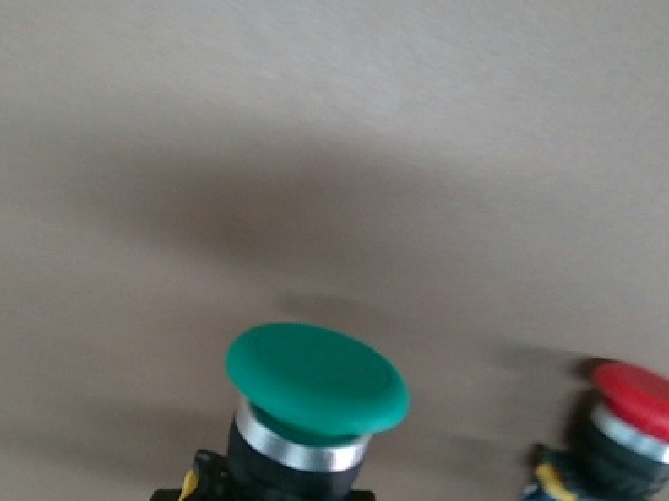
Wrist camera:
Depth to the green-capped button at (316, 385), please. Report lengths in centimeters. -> 13.2 cm.
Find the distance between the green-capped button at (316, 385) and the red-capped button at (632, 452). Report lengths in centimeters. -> 12.8 cm.
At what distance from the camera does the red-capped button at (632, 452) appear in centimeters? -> 20.6 cm.
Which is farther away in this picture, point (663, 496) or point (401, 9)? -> Point (663, 496).
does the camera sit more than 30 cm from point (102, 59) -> No.
